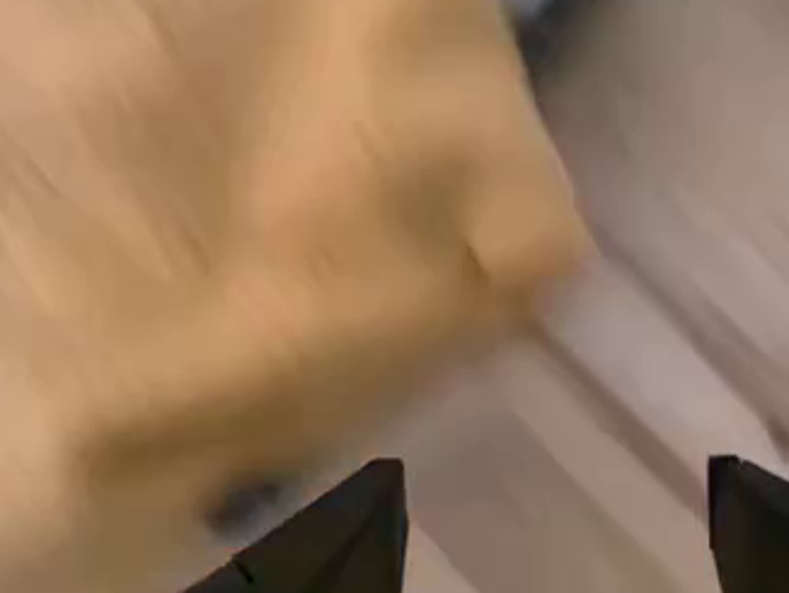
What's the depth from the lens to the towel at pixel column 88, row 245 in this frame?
6.7 inches
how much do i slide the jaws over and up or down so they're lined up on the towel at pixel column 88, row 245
3.9 inches left, 0.8 inches up
